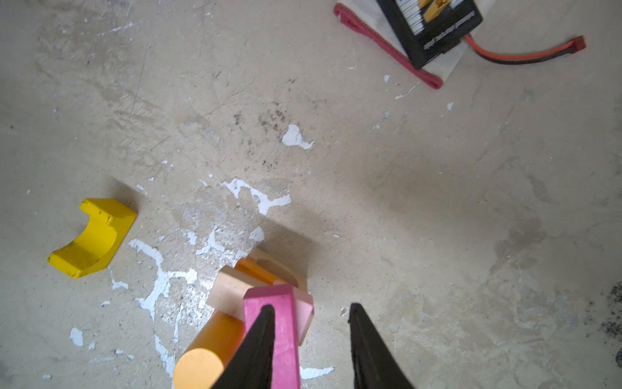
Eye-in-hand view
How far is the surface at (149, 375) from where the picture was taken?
20.9 cm.

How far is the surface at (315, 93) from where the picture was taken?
22.1 cm.

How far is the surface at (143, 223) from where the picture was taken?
21.2 cm.

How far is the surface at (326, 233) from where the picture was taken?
21.9 cm.

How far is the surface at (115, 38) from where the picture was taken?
21.4 cm.

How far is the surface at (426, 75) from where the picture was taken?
22.0 cm.

